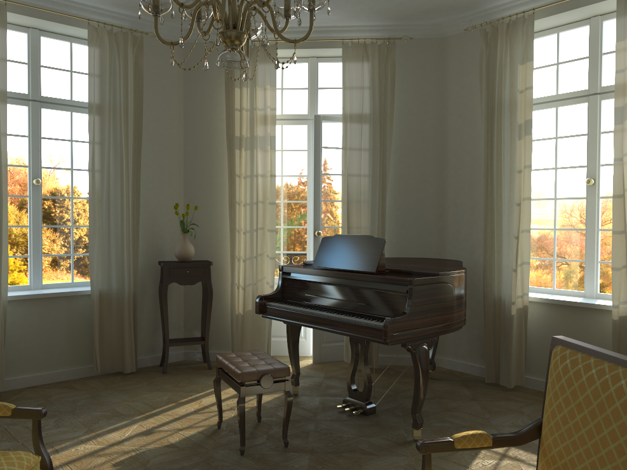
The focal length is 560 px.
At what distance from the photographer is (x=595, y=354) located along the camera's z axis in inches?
78.4

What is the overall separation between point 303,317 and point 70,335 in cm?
254

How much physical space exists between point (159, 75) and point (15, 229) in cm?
213

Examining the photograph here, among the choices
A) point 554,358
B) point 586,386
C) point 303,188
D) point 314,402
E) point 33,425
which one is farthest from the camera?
point 303,188

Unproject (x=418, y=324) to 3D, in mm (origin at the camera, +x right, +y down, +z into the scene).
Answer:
(716, 614, 3847)

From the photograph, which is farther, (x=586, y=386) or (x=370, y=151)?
(x=370, y=151)

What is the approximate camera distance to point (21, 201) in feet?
17.8

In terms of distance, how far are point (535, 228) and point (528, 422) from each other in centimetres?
200

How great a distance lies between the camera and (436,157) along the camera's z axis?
19.7 feet

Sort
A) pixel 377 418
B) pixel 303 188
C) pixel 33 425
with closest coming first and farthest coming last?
pixel 33 425, pixel 377 418, pixel 303 188

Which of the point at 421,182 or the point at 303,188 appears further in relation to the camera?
the point at 303,188

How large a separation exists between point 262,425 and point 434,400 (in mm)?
1567

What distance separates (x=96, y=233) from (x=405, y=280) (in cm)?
315

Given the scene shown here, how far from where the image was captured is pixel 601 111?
5.05 meters

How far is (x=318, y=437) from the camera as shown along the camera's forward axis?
4.02 m

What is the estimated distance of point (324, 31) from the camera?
599cm

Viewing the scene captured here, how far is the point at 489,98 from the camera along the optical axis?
5.35m

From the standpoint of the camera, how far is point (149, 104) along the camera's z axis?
19.4 feet

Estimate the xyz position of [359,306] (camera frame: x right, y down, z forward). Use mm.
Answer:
(341, 532, 4195)

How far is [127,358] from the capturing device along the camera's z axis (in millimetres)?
5594

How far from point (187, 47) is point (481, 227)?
3675 millimetres

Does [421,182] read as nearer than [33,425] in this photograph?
No

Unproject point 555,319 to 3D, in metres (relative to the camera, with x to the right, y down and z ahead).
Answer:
(2.18, 0.76, 5.07)
